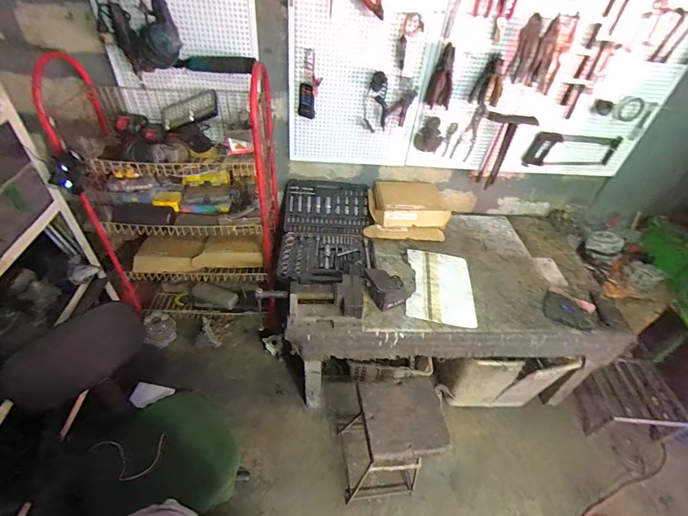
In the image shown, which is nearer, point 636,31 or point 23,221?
point 23,221

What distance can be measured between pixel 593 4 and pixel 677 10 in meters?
0.285

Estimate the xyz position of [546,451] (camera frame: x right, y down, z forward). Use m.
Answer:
(0.856, 0.815, 1.524)

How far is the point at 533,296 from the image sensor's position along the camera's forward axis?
1.427m

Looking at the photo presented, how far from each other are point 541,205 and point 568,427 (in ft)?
3.409

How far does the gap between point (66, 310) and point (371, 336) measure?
1025 mm

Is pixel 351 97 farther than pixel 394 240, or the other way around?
pixel 394 240

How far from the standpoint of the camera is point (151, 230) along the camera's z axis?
129.5 centimetres

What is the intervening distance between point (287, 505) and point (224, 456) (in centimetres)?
36.4

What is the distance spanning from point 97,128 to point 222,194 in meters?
0.451

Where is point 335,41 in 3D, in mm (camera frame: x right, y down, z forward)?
(-27, -732, 1217)

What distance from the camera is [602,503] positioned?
4.612ft

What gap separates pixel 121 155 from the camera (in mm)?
1174

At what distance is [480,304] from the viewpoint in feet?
4.463

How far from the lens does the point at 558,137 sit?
149.6cm

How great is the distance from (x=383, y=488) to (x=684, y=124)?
1934 millimetres

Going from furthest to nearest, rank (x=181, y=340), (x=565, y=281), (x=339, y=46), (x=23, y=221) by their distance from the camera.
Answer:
(x=181, y=340)
(x=565, y=281)
(x=339, y=46)
(x=23, y=221)

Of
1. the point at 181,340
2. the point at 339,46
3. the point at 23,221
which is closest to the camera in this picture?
the point at 23,221

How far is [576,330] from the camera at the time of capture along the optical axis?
132.5 cm

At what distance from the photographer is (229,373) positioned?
1.638 meters

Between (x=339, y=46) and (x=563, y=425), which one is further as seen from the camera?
(x=563, y=425)

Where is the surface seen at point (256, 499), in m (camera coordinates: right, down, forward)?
(-0.313, 0.862, 1.287)

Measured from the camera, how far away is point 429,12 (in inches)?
46.45
